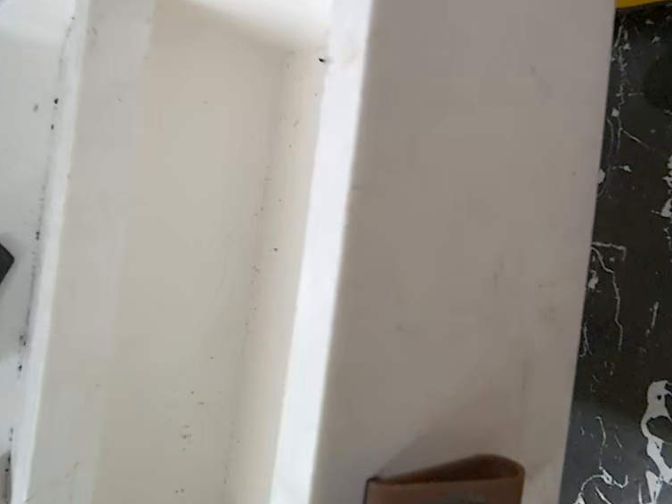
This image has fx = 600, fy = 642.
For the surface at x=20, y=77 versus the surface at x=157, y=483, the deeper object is the surface at x=20, y=77.
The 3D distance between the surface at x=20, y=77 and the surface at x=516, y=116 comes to 12.6 inches.
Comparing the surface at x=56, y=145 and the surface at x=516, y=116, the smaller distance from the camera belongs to the surface at x=516, y=116.
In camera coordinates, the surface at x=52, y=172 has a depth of 8.4 inches.
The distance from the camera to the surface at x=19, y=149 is 14.1 inches.
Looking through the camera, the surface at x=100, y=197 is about 8.2 inches away.
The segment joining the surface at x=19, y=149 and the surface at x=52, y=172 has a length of 6.5 inches.
